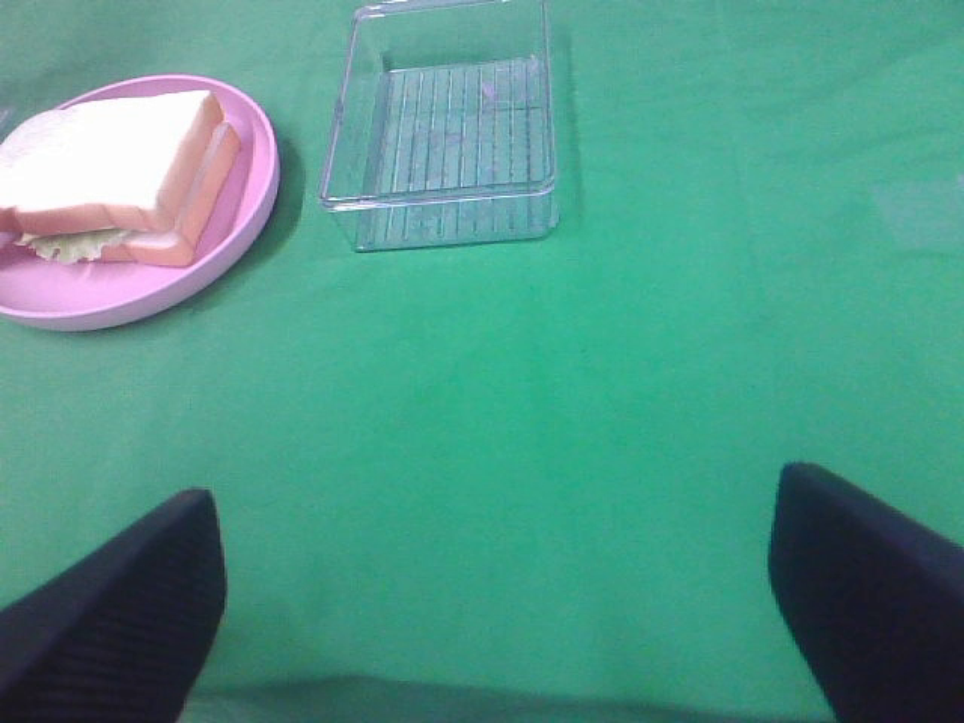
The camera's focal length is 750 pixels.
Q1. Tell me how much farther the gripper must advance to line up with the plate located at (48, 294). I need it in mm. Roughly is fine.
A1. 330 mm

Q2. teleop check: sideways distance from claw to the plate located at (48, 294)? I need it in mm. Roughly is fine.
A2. 247 mm to the left

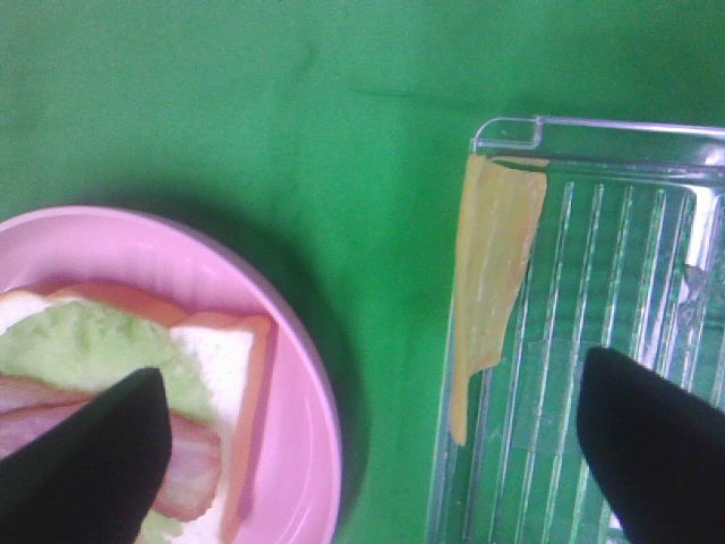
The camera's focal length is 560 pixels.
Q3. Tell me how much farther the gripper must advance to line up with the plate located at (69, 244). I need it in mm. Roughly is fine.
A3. 146 mm

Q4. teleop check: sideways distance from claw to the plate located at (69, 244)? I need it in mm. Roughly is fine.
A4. 130 mm to the left

